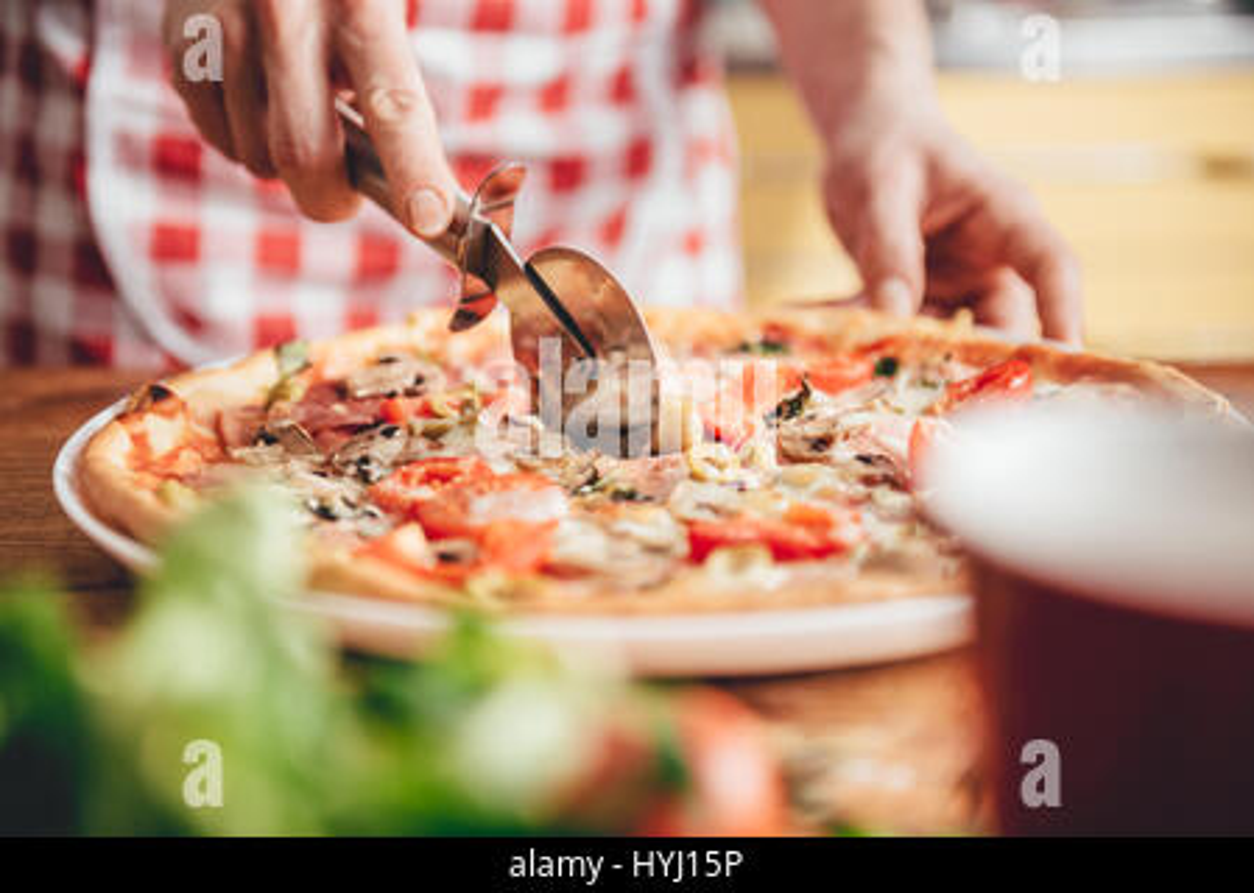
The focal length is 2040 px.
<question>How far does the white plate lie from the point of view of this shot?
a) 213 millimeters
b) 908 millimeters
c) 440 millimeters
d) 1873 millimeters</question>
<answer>c)</answer>
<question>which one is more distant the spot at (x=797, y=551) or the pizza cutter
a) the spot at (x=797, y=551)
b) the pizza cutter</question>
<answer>b)</answer>
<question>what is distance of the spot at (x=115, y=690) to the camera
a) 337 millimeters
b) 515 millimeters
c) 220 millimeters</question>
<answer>a)</answer>
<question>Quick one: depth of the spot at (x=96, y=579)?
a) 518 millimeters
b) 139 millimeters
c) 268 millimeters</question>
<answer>a)</answer>
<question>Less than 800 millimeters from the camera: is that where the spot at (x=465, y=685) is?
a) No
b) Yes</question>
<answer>b)</answer>
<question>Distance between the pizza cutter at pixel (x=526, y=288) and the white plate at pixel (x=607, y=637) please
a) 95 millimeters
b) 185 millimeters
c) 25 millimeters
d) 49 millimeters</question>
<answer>b)</answer>
